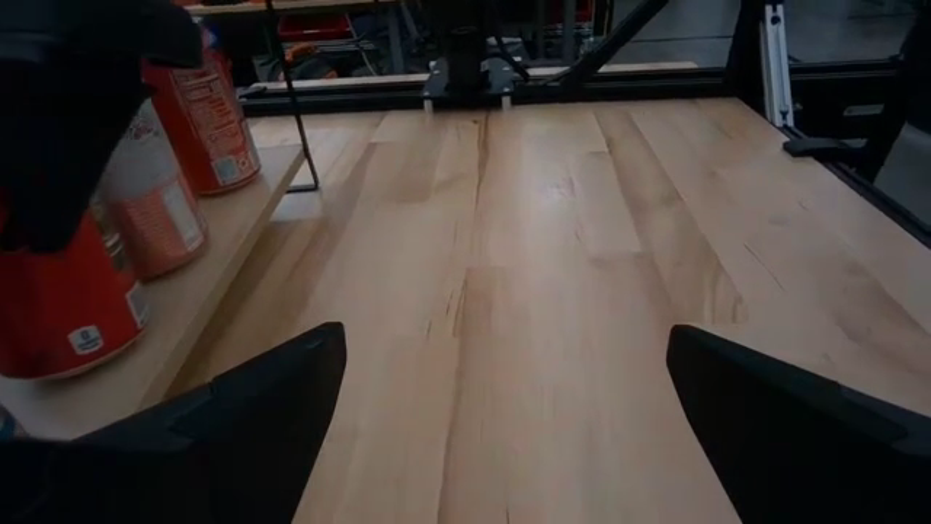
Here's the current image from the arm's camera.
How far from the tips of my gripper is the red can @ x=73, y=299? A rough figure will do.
roughly 8 inches
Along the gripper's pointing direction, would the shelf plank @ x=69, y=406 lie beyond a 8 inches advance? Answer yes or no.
no
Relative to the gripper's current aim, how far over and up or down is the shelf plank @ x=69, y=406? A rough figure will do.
8 inches left, 3 inches down
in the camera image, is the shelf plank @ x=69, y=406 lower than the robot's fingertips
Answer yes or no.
yes
